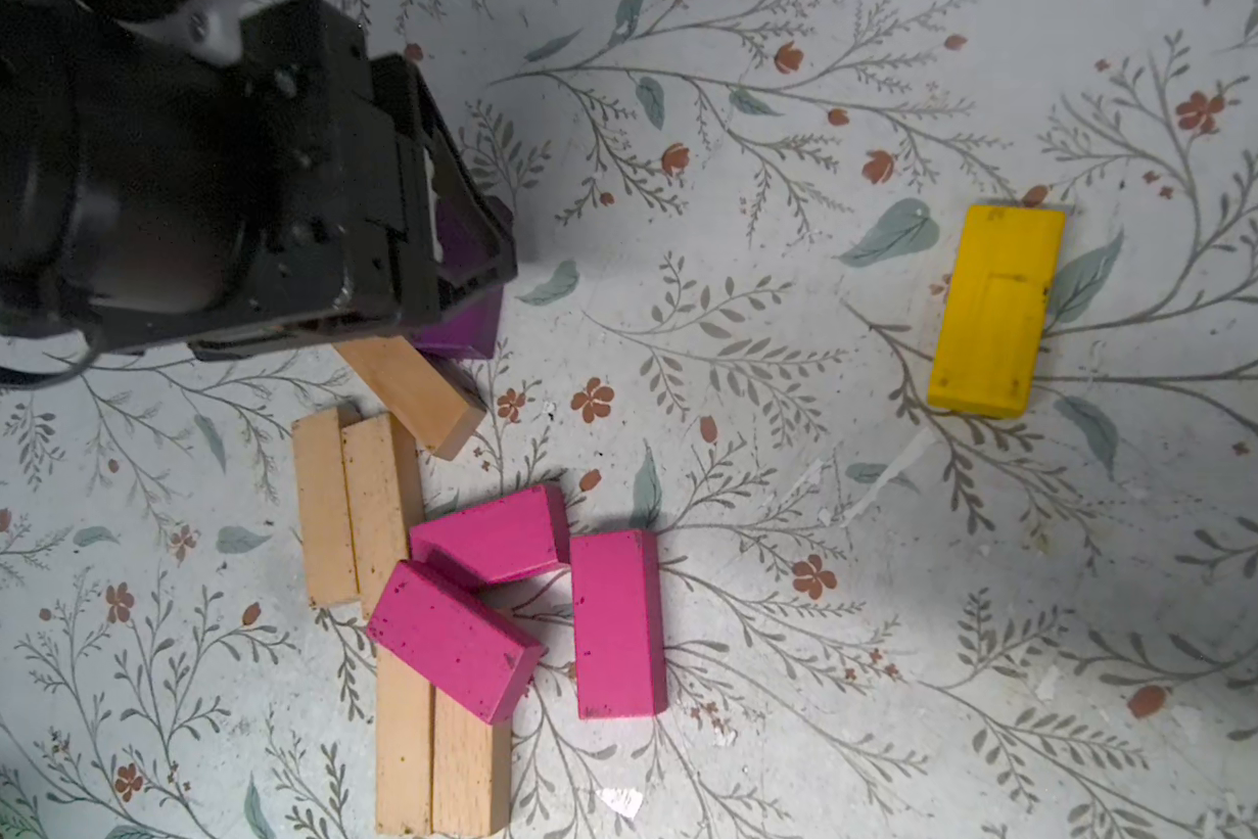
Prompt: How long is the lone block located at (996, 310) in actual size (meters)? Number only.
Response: 0.06

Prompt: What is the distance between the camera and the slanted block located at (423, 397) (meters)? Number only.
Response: 0.27

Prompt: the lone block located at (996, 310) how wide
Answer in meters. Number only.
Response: 0.03

